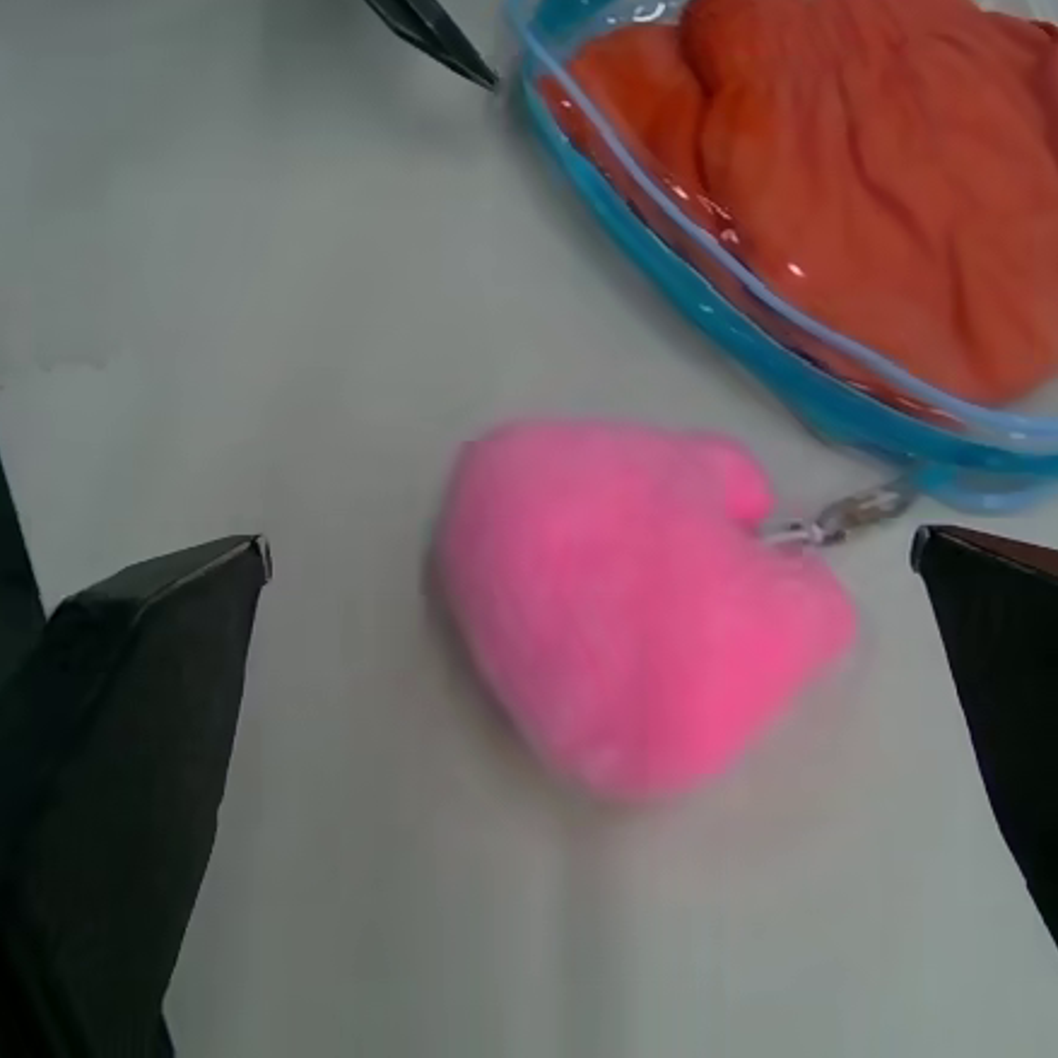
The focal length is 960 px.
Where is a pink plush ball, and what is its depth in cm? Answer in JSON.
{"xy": [632, 622], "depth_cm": 20.5}
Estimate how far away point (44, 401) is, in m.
0.300
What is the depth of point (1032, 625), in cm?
8.0
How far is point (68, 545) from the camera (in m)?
0.274
